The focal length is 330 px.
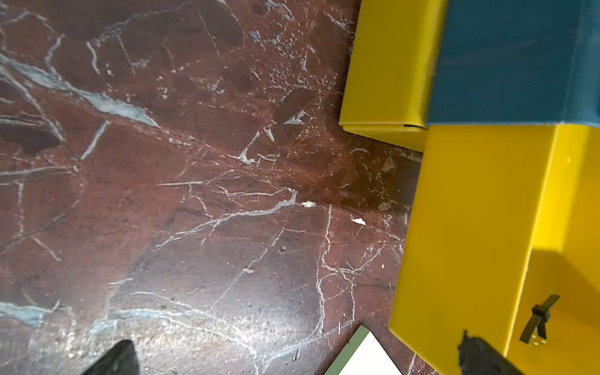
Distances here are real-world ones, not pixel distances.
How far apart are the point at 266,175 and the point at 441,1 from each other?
0.449ft

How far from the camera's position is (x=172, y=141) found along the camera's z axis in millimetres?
186

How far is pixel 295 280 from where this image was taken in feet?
0.791

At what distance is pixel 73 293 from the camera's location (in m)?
0.173

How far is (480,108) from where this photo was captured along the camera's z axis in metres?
0.143

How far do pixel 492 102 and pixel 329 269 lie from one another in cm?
15.9

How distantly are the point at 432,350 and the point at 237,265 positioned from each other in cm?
11.9

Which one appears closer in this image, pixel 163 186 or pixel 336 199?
pixel 163 186

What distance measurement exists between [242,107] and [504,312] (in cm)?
16.4

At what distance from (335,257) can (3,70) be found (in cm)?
21.9

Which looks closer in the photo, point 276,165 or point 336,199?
point 276,165

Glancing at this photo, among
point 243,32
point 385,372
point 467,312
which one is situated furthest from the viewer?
point 385,372

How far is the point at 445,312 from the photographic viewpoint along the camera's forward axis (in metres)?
0.154

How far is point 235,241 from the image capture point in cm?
21.4

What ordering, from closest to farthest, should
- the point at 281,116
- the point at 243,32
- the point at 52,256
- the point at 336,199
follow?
the point at 52,256 < the point at 243,32 < the point at 281,116 < the point at 336,199

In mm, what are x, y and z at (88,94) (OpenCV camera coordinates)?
(-106, -44, 163)

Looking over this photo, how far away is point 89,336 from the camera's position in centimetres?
18.0

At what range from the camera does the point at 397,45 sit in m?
0.187

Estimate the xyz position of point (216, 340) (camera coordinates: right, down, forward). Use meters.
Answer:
(-0.053, 0.090, 0.217)

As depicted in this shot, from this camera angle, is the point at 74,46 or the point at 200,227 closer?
the point at 74,46

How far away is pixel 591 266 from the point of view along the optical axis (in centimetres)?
25.2

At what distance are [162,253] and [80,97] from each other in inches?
3.45

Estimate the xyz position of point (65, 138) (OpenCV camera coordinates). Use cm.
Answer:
(-11.5, -2.3, 16.1)
